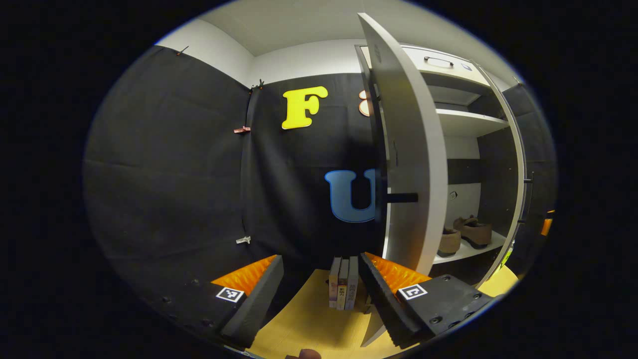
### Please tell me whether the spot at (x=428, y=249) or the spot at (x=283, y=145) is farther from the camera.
the spot at (x=283, y=145)

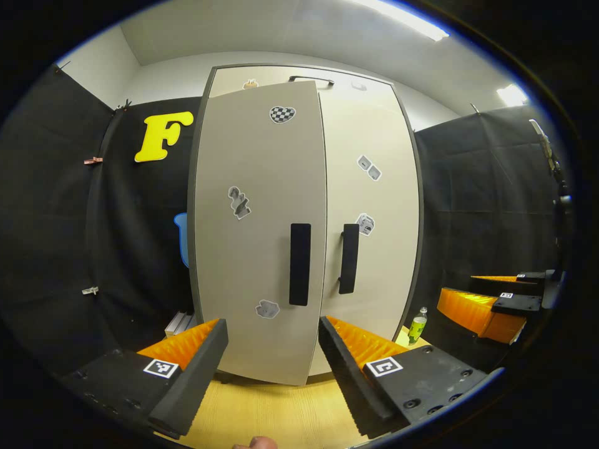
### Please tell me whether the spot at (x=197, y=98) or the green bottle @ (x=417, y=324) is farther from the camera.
the spot at (x=197, y=98)

